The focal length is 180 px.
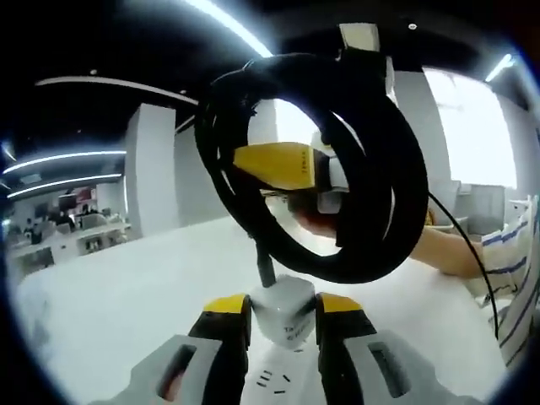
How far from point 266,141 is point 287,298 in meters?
2.581

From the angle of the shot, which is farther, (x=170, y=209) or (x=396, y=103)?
(x=170, y=209)

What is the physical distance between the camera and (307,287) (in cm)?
11.0

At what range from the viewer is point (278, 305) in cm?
9.9

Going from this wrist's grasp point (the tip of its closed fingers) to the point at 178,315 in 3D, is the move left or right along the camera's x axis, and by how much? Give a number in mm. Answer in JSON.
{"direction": "left", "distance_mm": 138}

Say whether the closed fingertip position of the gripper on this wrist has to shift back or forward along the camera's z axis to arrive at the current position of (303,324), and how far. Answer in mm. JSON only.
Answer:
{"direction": "back", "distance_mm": 19}

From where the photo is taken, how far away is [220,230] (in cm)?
79.3

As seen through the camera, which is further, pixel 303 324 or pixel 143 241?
pixel 143 241

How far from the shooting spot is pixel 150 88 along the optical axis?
1534 mm

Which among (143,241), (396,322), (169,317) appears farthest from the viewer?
(143,241)

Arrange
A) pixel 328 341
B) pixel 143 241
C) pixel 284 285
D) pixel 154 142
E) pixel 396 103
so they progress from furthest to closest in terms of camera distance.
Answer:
pixel 154 142, pixel 396 103, pixel 143 241, pixel 284 285, pixel 328 341

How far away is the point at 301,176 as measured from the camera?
9.5 centimetres

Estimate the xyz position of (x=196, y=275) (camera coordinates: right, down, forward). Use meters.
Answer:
(-0.172, 0.131, 0.329)

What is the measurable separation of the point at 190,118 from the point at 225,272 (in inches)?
138.53

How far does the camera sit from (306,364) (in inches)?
4.68

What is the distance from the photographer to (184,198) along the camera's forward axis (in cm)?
326.4

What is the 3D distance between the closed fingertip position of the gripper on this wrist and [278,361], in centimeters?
9.0

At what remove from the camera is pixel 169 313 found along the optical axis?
0.635ft

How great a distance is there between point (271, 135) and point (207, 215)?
70.61 inches

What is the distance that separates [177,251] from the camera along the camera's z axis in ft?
1.660

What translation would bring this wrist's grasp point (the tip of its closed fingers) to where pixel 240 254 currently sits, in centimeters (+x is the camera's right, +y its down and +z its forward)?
(-9.6, 5.8, 32.6)

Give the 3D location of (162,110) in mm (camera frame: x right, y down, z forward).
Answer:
(-1868, -1652, 2063)

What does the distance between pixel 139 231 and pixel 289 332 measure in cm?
278.5

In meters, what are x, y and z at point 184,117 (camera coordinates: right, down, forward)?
(-1.801, -1.819, 2.715)

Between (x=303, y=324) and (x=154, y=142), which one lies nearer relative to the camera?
(x=303, y=324)

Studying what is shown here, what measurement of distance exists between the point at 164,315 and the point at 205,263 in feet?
0.687

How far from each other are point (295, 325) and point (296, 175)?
0.094 metres
